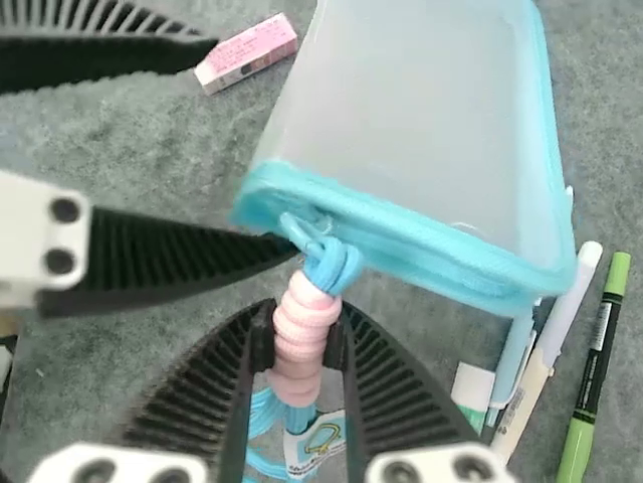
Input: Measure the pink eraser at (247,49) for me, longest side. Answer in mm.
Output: 61
